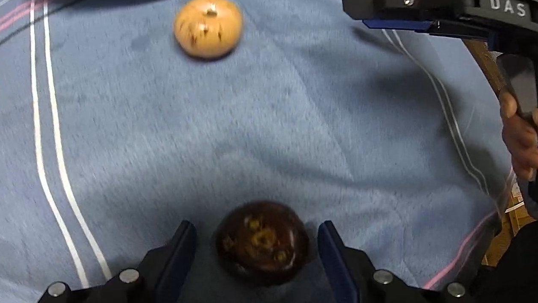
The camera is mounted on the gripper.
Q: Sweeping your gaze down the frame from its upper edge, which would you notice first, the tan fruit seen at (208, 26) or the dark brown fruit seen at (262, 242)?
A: the tan fruit
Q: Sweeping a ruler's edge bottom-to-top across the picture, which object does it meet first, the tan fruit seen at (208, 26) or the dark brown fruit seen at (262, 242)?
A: the dark brown fruit
